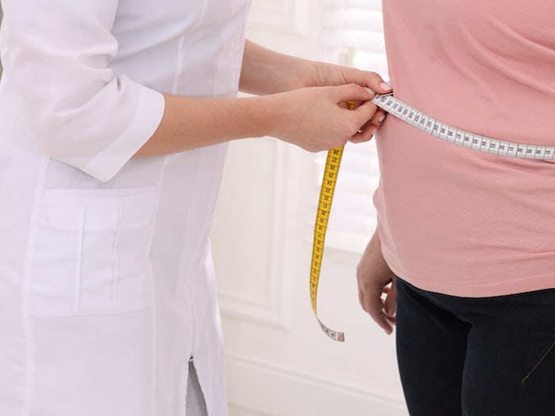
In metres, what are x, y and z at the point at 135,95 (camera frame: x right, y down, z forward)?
(-0.17, -0.14, 1.20)

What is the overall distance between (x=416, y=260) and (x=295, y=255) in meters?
1.65

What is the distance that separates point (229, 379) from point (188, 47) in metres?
2.05

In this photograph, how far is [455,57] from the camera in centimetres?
127

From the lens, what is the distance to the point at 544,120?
4.02 feet

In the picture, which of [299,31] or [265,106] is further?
[299,31]

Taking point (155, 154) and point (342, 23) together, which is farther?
point (342, 23)

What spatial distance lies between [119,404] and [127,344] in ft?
0.26

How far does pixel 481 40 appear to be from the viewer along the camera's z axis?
4.04 ft

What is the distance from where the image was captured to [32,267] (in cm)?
127

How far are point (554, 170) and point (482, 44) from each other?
0.18m

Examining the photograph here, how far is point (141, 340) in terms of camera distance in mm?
1311

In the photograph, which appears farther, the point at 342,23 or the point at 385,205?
the point at 342,23

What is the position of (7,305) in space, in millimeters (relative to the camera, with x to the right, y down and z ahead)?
(-349, 126, 1294)

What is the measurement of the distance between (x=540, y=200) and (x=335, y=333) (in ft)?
1.65

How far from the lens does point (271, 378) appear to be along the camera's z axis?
313cm

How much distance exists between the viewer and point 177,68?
1.28 metres

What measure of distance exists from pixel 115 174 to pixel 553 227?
549mm

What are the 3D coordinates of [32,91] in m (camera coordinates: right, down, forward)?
(-0.28, -0.14, 1.16)

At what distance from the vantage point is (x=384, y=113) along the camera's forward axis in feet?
4.70

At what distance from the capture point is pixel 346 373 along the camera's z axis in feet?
9.86
